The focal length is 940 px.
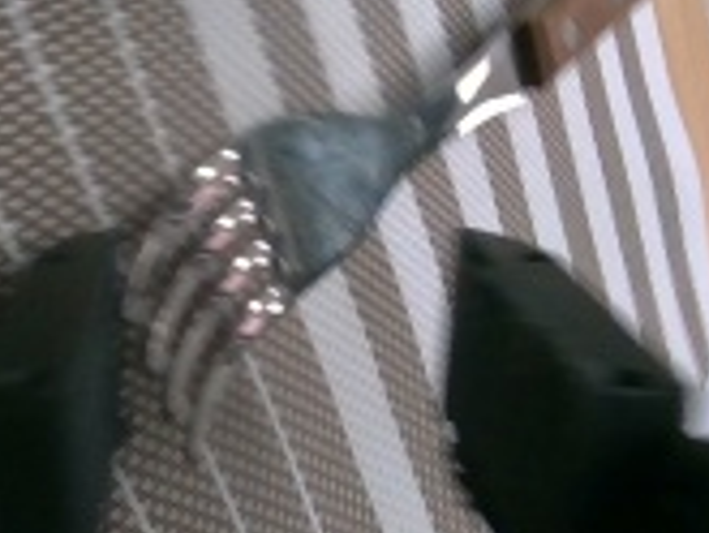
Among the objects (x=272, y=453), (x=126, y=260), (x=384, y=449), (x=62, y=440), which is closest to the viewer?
(x=62, y=440)

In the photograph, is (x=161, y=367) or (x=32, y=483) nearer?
(x=32, y=483)

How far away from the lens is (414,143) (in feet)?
0.507

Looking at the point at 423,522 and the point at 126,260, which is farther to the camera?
the point at 423,522

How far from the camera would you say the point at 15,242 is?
0.317 ft

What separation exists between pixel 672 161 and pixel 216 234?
0.509 ft

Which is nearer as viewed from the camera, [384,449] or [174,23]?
[174,23]

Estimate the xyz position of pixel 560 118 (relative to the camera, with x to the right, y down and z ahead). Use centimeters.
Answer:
(4.1, -3.0, 19.7)

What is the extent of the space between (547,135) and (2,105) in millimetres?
123

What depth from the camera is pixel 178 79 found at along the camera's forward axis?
11.5cm

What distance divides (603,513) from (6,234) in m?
0.063

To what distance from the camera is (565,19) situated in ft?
0.598

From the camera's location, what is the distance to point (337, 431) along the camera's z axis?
0.140 m

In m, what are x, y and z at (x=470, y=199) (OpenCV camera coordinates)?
(0.020, -0.012, 0.170)

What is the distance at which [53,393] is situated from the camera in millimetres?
64

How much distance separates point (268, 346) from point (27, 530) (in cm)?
6.3

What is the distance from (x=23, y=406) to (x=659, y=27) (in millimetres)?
215

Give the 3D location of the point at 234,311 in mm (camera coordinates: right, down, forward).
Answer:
(-16, 6, 123)

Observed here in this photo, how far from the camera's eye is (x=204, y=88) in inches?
4.68

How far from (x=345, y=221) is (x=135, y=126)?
0.039 meters

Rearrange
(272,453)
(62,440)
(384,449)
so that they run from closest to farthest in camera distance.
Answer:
(62,440), (272,453), (384,449)

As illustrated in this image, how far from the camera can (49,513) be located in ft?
0.220

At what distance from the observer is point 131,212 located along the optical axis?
0.358ft
